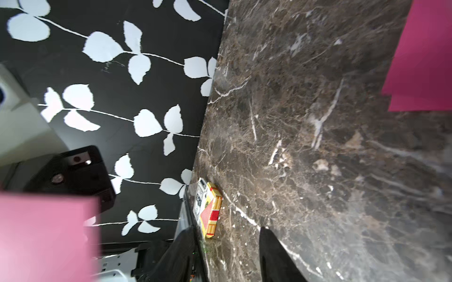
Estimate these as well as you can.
**Estimate the gripper-frame move that brings the fingertips to the pink sheet @ column 410, row 84.
Options: left: 12.7 cm, down: 7.4 cm, forward: 5.3 cm | right: 12.7 cm, down: 7.4 cm, forward: 5.3 cm | right: 12.7 cm, up: 7.4 cm, forward: 5.3 cm | left: 12.7 cm, up: 7.4 cm, forward: 5.3 cm**
right: 12.7 cm, up: 7.4 cm, forward: 5.3 cm

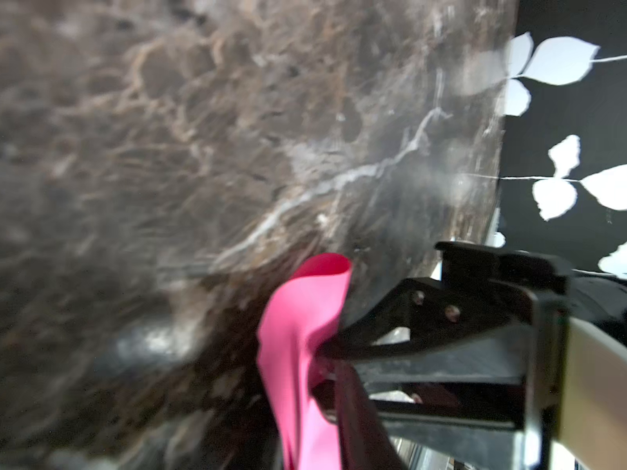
**Estimate the gripper-frame move that brings the fingertips to the pink paper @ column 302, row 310.
Options: left: 0.4 cm, down: 2.5 cm, forward: 0.4 cm | left: 0.4 cm, up: 2.5 cm, forward: 0.4 cm**
left: 0.4 cm, up: 2.5 cm, forward: 0.4 cm

